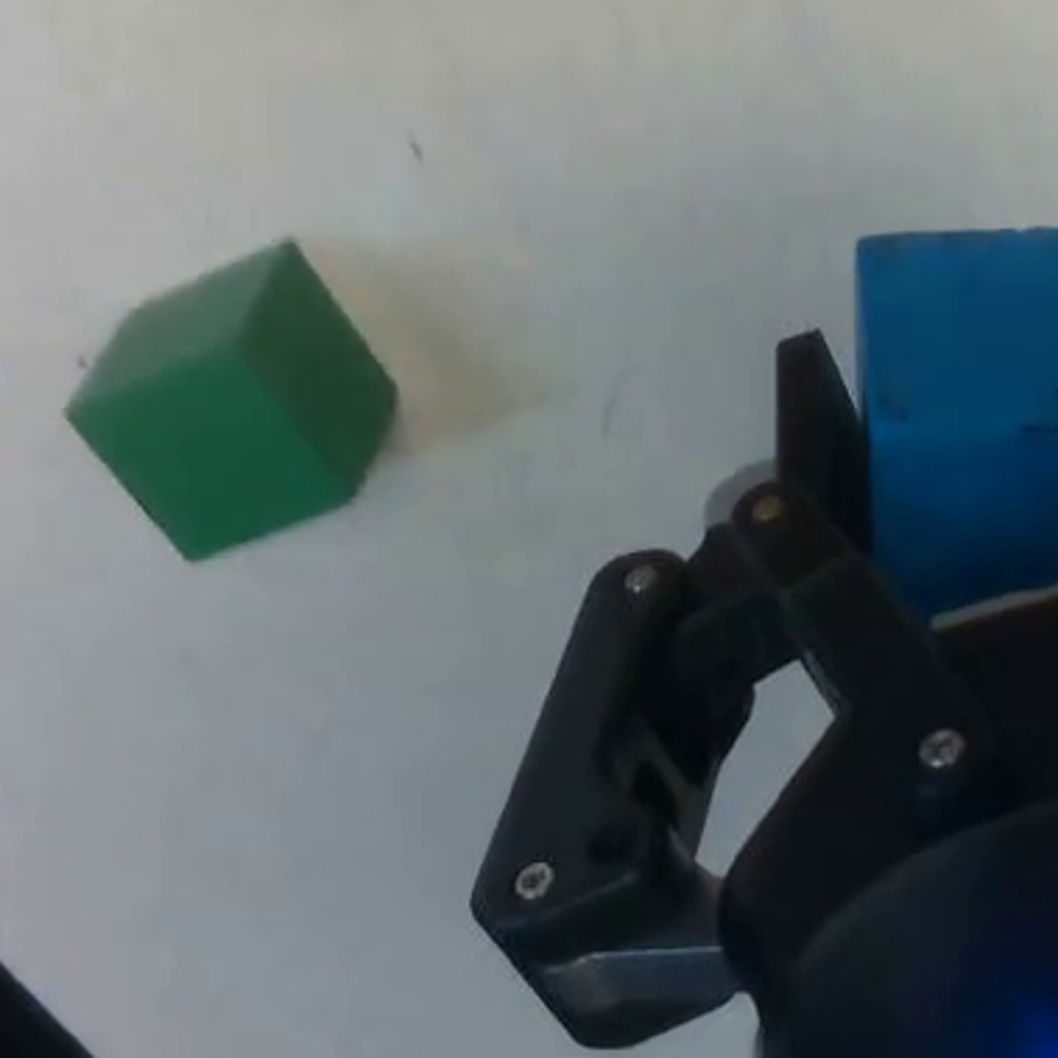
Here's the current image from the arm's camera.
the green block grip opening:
0.068 m
